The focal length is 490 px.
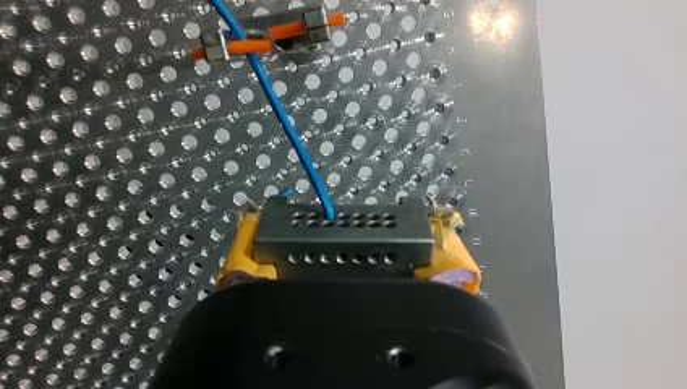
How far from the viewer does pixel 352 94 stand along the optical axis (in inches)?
12.33

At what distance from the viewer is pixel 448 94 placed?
314 millimetres

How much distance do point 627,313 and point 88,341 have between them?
395mm

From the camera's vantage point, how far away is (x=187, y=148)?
0.987ft

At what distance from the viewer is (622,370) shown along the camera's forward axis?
0.391 m

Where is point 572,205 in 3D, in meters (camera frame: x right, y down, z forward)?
(0.161, -0.002, 0.348)

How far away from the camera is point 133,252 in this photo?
0.316 meters

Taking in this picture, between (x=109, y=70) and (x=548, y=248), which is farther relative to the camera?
(x=548, y=248)

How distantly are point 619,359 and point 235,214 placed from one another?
0.319 meters

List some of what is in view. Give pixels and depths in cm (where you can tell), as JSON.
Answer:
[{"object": "silver perforated metal table", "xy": [98, 243], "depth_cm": 31.4}, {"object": "grey rectangular connector", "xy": [341, 222]}, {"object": "orange insert", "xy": [268, 39]}, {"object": "thin blue cable", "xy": [279, 114]}]

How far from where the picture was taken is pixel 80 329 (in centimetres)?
33.2

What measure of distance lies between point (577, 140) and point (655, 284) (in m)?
0.134

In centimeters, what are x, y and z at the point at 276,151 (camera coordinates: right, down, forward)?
(-4.4, -3.6, 31.0)

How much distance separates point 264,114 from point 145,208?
0.097 metres

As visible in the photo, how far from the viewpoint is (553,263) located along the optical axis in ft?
1.154

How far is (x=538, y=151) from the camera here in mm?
326
